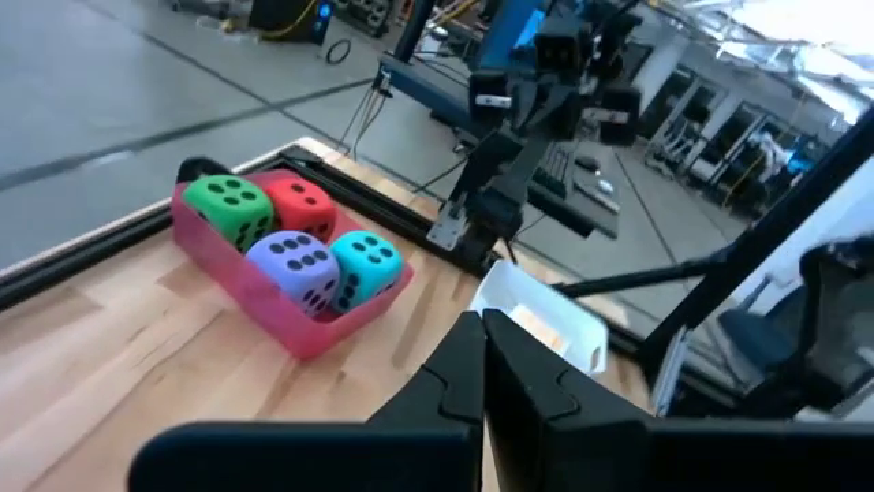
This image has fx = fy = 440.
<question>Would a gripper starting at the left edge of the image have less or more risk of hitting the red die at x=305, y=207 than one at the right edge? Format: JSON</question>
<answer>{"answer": "more"}</answer>
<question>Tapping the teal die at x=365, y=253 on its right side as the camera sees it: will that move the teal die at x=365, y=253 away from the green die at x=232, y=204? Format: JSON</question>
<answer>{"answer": "no"}</answer>
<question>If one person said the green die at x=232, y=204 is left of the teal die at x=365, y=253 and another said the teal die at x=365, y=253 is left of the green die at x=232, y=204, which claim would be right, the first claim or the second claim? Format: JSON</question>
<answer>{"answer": "the first claim"}</answer>
